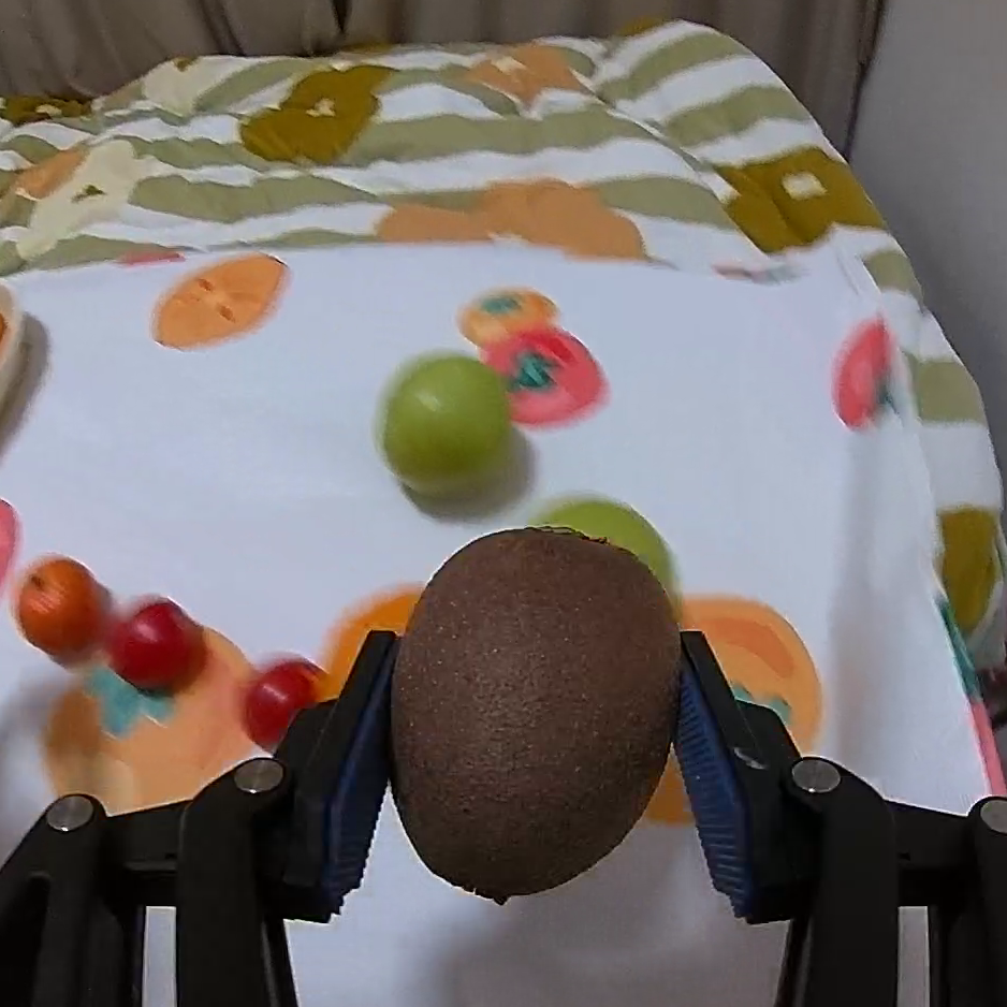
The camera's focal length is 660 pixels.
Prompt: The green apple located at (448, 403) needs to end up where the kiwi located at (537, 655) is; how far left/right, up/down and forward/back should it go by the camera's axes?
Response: 29 millimetres right, then 53 millimetres down, then 133 millimetres back

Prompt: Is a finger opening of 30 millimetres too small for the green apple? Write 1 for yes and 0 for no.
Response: 1

